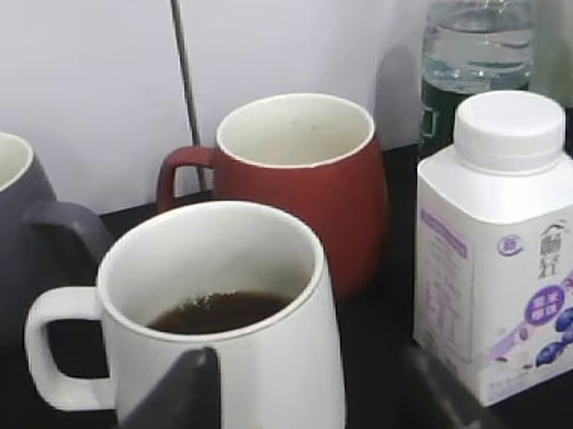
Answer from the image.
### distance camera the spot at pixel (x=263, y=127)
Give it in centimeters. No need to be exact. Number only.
38

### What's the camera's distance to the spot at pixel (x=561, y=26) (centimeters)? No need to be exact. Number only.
48

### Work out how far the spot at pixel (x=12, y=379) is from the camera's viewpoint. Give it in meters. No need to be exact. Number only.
0.33

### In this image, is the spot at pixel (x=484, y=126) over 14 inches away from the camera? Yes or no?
no

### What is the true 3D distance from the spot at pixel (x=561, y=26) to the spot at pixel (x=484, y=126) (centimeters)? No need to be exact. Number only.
26

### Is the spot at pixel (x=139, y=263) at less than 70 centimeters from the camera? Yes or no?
yes

